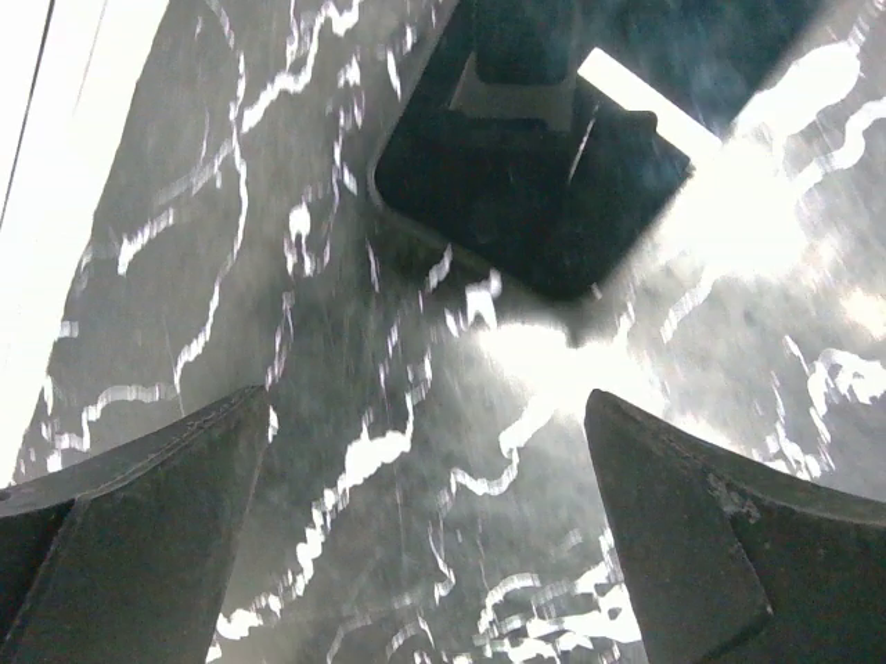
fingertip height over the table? 2.4 cm
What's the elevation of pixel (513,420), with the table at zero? 0.0 cm
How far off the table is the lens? 14.7 cm
